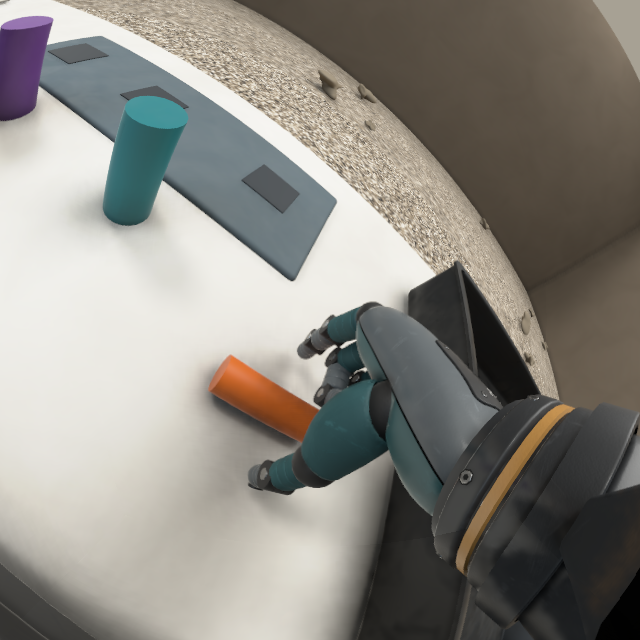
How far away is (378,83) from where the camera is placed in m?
1.63

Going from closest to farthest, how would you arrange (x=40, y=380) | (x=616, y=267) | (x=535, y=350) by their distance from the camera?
(x=40, y=380) < (x=535, y=350) < (x=616, y=267)

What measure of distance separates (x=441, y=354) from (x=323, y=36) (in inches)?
99.20

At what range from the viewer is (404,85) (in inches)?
62.61

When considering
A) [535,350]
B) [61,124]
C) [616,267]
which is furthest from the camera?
[616,267]

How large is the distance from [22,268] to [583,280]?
3.29 meters

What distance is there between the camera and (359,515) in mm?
205

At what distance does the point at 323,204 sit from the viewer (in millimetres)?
364

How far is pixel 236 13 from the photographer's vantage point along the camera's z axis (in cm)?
88.1

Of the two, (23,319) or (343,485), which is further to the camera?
(343,485)

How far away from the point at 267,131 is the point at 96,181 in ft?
0.96

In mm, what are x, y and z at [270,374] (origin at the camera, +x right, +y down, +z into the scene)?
(-38, 41, 215)

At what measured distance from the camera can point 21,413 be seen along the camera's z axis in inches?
3.58

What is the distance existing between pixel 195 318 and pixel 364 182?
48.2 cm

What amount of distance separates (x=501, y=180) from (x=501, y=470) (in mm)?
2632

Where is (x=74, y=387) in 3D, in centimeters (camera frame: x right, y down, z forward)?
(-14.1, 3.9, 12.0)

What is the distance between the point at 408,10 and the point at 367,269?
7.643 ft

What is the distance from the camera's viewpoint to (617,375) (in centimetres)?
128.4

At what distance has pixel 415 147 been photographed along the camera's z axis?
143.7 cm

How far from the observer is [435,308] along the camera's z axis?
34.1 cm

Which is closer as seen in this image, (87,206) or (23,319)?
(23,319)

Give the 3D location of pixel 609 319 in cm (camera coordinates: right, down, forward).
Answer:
(240.9, -0.4, 153.5)
